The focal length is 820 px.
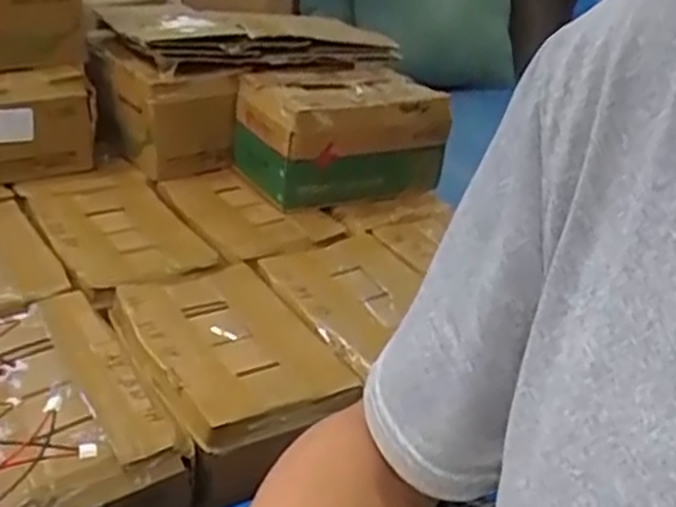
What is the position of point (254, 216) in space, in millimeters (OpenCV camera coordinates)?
(-151, -66, 1471)

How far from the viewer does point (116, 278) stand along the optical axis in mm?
1262

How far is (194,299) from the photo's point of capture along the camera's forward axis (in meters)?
1.212

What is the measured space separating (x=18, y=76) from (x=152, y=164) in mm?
276

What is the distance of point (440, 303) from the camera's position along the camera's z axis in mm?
343

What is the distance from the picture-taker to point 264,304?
121.2 cm

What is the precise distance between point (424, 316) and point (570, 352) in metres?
0.100

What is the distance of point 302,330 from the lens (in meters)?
1.173

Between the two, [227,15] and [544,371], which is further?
[227,15]

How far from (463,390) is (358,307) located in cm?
90.2

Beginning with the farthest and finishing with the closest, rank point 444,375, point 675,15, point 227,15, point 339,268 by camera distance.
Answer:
point 227,15 > point 339,268 > point 444,375 > point 675,15

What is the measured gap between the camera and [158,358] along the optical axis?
1089 mm

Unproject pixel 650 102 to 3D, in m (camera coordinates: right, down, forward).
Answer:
(0.095, -0.046, 0.250)

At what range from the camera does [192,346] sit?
111.3 cm

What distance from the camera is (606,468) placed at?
235 millimetres

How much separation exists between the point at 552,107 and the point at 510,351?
9.3 centimetres

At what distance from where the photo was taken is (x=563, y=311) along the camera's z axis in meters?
0.268

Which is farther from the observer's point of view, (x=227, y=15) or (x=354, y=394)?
(x=227, y=15)

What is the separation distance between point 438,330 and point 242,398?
0.728m

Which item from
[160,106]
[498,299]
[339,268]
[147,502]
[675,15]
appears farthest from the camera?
[160,106]

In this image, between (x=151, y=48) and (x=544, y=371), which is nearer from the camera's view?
(x=544, y=371)

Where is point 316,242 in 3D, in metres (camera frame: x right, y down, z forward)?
(-0.037, -0.019, 1.409)

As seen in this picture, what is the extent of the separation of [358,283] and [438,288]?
94.1cm
